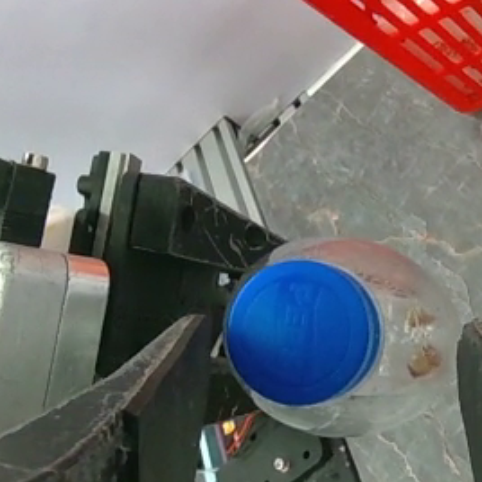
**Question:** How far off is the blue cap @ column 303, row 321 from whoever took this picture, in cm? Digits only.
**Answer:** 14.0

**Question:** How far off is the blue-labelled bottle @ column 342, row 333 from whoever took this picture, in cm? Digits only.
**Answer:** 14.0

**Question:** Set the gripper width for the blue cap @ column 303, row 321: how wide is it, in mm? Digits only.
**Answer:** 32

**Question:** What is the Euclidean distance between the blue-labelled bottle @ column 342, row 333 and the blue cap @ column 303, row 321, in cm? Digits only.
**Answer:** 0.8

